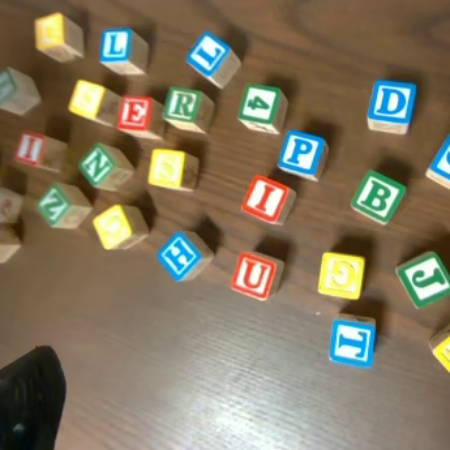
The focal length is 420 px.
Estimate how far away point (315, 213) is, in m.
0.35
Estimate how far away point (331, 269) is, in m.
0.31
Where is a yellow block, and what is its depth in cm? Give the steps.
Pixel: (342, 266)
Opposite edges: (338, 296), (344, 254)
Span in the image = sqrt((344 - 338)^2 + (296 - 254)^2) = 42 px
True span ≈ 3.0 cm
Distance = focal length * true span / span in the image = 420 * 3.0 / 42 = 30.0 cm
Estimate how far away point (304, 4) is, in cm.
36.4
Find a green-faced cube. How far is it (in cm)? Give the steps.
Pixel: (424, 275)
Opposite edges: (415, 259), (436, 301)
Span in the image = sqrt((436 - 415)^2 + (301 - 259)^2) = 47 px
True span ≈ 3.2 cm
Distance = focal length * true span / span in the image = 420 * 3.2 / 47 = 28.6 cm
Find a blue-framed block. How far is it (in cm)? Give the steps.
Pixel: (351, 334)
Opposite edges: (330, 339), (374, 345)
Span in the image = sqrt((374 - 330)^2 + (345 - 339)^2) = 44 px
True span ≈ 3.1 cm
Distance = focal length * true span / span in the image = 420 * 3.1 / 44 = 29.6 cm
